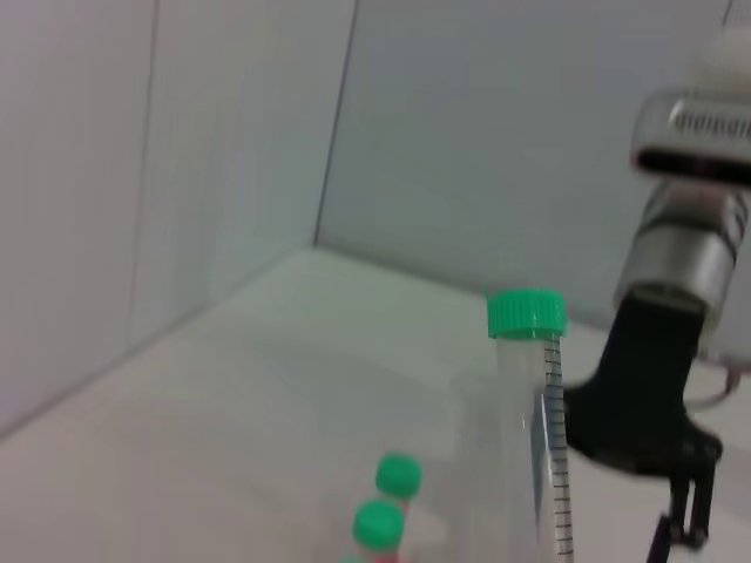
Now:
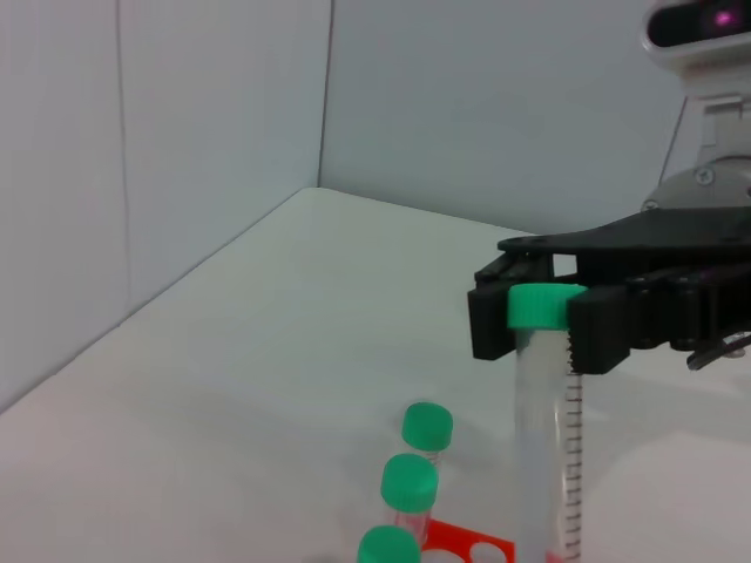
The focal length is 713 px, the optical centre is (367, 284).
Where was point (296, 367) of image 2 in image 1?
[281, 414]
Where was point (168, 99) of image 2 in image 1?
[185, 158]
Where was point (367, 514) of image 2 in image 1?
[338, 557]
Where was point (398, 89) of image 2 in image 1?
[396, 159]
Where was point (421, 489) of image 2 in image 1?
[389, 531]
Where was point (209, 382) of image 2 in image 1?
[199, 423]
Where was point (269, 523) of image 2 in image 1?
[246, 559]
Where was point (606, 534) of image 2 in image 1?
out of view
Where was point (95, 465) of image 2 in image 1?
[89, 492]
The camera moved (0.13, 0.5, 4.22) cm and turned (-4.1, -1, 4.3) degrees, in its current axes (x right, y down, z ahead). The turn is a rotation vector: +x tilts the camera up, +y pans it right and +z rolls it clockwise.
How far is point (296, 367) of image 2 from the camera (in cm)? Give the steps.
Match in image 1: (281, 414)
Lens distortion: small
Without the rotation = (281, 414) rotated by (4.1, 1, -4.3) degrees = (302, 367)
Shift in x = 302 - 296 = 6 px, too small to triangulate
Depth ≈ 52.2 cm
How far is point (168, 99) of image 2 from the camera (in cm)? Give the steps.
Match in image 1: (185, 158)
Lens distortion: small
Without the rotation = (185, 158) rotated by (4.1, 1, -4.3) degrees = (185, 119)
Shift in y = 119 - 99 = 20 px
Pixels from centre = 119 - 284 = -165 px
Depth = (focal length · move down - pixels from centre · move ahead) / shift = (713 · 0.5 - (-165) · 4.22) / 20 = (356.5 - (-696.3)) / 20 = 1052.8 / 20 = 52.6 cm
